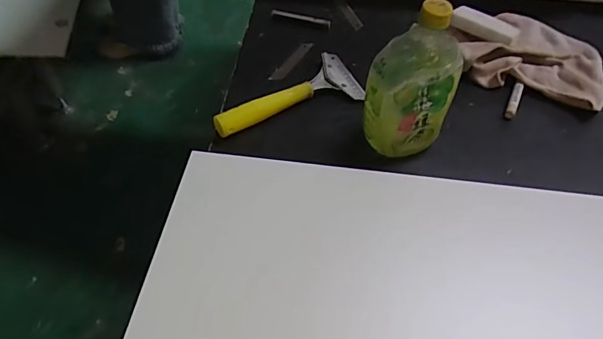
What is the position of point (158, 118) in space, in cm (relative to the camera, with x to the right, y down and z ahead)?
(-55.1, -19.6, 174.6)

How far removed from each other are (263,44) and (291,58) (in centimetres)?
5.4

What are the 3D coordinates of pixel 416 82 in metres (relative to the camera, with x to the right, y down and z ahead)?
(0.121, -0.092, 0.478)

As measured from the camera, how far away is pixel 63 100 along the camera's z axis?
65.70 inches

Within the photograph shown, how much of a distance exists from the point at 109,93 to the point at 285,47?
4.232 ft

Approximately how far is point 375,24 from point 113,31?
57.17 inches

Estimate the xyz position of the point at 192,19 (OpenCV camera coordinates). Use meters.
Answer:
(-0.522, -0.720, 2.186)

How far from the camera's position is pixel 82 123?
165.5cm

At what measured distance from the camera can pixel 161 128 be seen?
5.661 ft

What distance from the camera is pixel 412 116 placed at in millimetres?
512

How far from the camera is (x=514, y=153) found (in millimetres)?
585

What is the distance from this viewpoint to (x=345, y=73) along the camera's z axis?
65.7cm

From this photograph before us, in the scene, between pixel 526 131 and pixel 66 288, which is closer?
pixel 526 131

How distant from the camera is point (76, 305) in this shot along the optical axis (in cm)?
129.4

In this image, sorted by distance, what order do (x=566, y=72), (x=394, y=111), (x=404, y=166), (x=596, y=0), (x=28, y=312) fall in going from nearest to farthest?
(x=394, y=111) < (x=404, y=166) < (x=566, y=72) < (x=596, y=0) < (x=28, y=312)

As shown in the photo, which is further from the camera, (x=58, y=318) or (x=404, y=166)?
(x=58, y=318)

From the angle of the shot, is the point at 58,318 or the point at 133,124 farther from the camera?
the point at 133,124

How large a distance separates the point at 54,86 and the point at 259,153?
1.359 m

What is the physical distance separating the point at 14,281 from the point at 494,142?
4.180 feet

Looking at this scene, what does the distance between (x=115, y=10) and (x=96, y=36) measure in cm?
14.4

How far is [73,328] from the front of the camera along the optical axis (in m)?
1.262

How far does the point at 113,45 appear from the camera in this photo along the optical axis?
1805 mm

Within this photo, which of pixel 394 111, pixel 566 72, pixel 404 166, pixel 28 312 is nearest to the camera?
pixel 394 111
